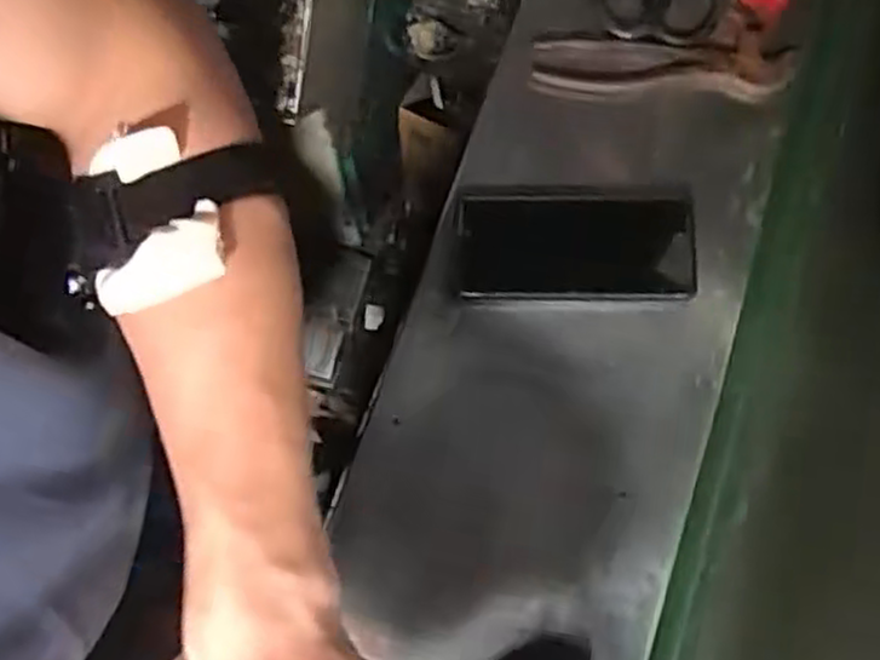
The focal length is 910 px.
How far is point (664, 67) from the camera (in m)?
0.698
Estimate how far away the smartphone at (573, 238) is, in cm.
65.5
